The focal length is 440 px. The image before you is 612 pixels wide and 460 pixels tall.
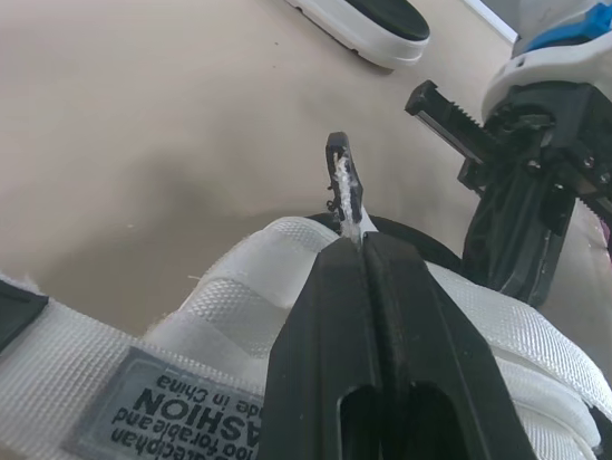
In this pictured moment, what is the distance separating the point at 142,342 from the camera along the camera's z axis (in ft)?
0.258

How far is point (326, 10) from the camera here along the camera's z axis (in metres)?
0.284

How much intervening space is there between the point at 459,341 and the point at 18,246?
0.109 metres

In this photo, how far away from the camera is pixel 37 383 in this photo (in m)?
0.068

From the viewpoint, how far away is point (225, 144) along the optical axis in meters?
0.179

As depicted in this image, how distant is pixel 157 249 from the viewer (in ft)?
0.439

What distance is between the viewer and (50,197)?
0.416 feet

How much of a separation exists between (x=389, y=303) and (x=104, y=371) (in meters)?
0.047

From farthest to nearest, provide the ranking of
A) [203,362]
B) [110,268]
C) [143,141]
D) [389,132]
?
1. [389,132]
2. [143,141]
3. [110,268]
4. [203,362]

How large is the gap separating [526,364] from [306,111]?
0.162 m

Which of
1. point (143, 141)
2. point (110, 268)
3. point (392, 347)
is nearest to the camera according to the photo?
point (392, 347)

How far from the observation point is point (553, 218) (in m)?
0.162

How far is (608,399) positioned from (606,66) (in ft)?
0.365

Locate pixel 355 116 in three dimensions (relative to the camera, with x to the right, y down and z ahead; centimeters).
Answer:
(2.8, -6.4, 24.8)

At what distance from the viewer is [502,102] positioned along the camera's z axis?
0.184 metres

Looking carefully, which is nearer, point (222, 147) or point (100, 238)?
point (100, 238)

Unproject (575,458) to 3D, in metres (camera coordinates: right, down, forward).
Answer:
(0.058, 0.049, 0.092)

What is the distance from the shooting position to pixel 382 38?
287mm

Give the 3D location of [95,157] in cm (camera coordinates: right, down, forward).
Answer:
(-6.7, -2.3, 14.2)

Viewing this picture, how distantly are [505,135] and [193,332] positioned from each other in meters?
0.150

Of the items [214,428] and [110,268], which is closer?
[214,428]

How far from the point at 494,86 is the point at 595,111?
0.047 m

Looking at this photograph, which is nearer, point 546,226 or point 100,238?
point 100,238
